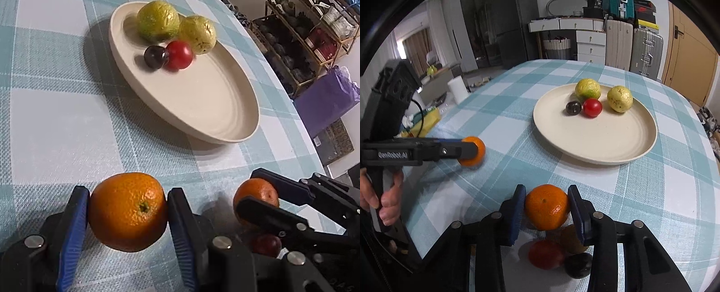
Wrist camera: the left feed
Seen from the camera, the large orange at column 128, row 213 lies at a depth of 108 millimetres.
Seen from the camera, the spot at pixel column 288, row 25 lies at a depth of 1568 millimetres.
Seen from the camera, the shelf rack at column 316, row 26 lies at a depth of 1425 millimetres.
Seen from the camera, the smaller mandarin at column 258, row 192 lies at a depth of 191 millimetres.
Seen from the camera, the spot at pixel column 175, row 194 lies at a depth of 120 millimetres.
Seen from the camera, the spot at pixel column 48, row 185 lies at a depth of 137 millimetres.
